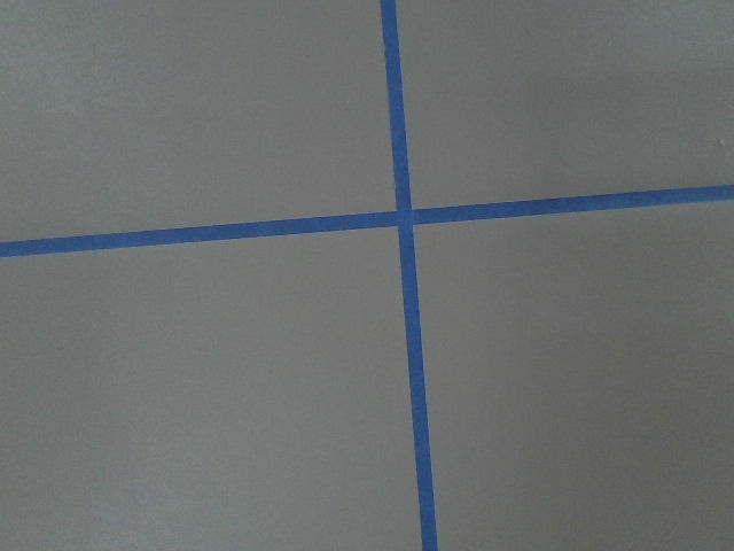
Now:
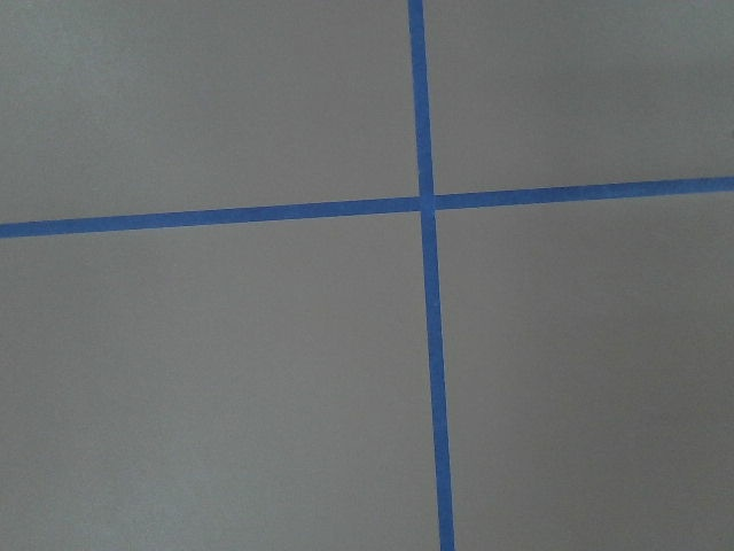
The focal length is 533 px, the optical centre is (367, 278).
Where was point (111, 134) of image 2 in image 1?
[83, 152]
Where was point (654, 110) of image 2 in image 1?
[636, 119]
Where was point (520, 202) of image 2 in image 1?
[500, 215]
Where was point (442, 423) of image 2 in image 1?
[423, 444]
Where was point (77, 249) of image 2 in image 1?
[49, 269]
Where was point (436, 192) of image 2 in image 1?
[413, 206]
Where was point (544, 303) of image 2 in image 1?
[527, 319]
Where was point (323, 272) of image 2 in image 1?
[300, 290]
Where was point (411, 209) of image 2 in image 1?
[388, 224]
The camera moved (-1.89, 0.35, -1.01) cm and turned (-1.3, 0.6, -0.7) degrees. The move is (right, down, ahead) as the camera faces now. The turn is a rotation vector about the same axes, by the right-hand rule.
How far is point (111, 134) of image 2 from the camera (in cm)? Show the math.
Match in image 1: (83, 152)
Lens distortion: small
With the camera's turn undone = (83, 152) rotated by (1.3, -0.6, 0.7) degrees = (76, 135)
Shift in x = 76 - 111 = -35 px
Pixels from centre = 76 - 367 = -291 px
Depth = (focal length * move right - pixels from centre * move ahead) / shift = (533 * (-1.89) - (-291) * (-1.01)) / (-35) = (-1007.37 - 293.91) / (-35) = -1301.28 / (-35) = 37.2 cm
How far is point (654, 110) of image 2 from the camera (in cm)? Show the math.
Match in image 1: (636, 119)
Lens distortion: small
With the camera's turn undone = (636, 119) rotated by (1.3, -0.6, 0.7) degrees = (633, 110)
Shift in x = 633 - 654 = -21 px
Pixels from centre = 633 - 367 = 266 px
Depth = (focal length * move right - pixels from centre * move ahead) / shift = (533 * (-1.89) - 266 * (-1.01)) / (-21) = (-1007.37 - (-268.66)) / (-21) = -738.71 / (-21) = 35.2 cm
